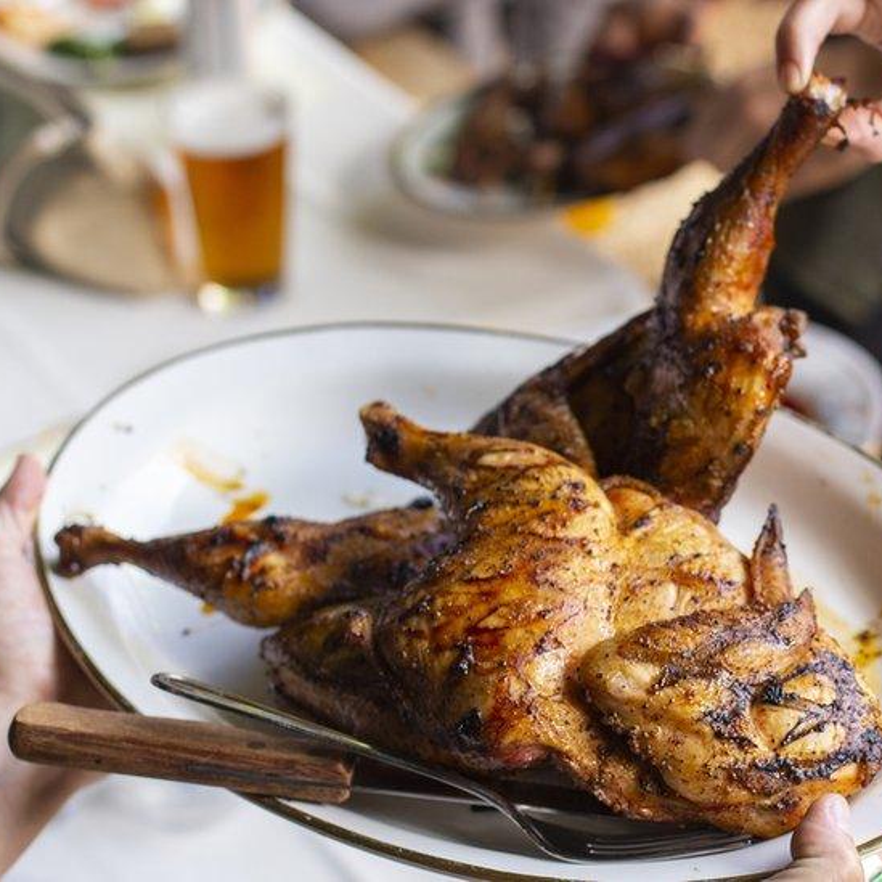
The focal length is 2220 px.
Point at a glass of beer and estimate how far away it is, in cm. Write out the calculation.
Location: (233, 185)
Endpoints: (225, 79), (243, 302)
Apparent size = sqrt((243 - 225)^2 + (302 - 79)^2) = 224 px
True size ≈ 12.9 cm
Distance = focal length * true size / apparent size = 2220 * 12.9 / 224 = 127.8 cm
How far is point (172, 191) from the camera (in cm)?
132.5
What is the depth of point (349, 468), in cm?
87.2
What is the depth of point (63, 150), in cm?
130.8
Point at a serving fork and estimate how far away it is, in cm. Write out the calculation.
Location: (522, 818)
Endpoints: (151, 678), (749, 842)
Apparent size = sqrt((749 - 151)^2 + (842 - 678)^2) = 620 px
True size ≈ 19.4 cm
Distance = focal length * true size / apparent size = 2220 * 19.4 / 620 = 69.5 cm
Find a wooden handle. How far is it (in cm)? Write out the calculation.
Location: (179, 752)
Endpoints: (12, 726), (349, 778)
Apparent size = sqrt((349 - 12)^2 + (778 - 726)^2) = 341 px
True size ≈ 10.9 cm
Distance = focal length * true size / apparent size = 2220 * 10.9 / 341 = 71.0 cm
